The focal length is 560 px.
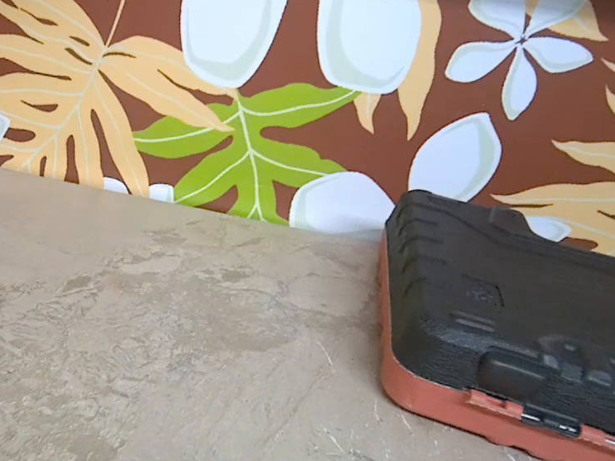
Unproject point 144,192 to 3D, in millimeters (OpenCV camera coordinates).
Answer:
(-155, -35, 521)

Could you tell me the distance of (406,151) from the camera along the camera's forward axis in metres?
0.530

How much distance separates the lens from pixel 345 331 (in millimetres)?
390

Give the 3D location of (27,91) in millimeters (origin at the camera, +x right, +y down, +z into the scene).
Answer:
(-250, -121, 470)

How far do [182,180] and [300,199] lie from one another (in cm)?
10.9

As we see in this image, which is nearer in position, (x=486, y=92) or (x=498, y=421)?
(x=498, y=421)

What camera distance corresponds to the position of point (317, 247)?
0.483 meters

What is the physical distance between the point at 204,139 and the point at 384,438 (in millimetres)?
294

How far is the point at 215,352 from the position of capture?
329mm

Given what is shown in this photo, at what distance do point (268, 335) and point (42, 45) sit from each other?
311 mm

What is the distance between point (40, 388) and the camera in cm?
26.0

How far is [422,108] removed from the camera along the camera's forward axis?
0.517 m

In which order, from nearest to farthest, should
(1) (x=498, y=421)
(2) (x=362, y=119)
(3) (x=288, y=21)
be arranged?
1. (1) (x=498, y=421)
2. (3) (x=288, y=21)
3. (2) (x=362, y=119)

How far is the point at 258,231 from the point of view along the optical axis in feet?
1.572

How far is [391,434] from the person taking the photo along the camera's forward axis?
319 millimetres

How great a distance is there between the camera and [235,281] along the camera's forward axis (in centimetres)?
40.2

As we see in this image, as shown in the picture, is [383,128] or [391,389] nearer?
[391,389]

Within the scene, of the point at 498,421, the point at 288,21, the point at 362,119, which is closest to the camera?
the point at 498,421

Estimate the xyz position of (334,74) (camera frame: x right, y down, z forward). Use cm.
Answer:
(1.5, -11.7, 49.8)

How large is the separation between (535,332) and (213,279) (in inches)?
7.37

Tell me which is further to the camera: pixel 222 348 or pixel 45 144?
pixel 45 144

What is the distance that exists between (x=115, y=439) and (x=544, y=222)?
43.3 cm

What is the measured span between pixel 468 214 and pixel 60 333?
29.6 cm
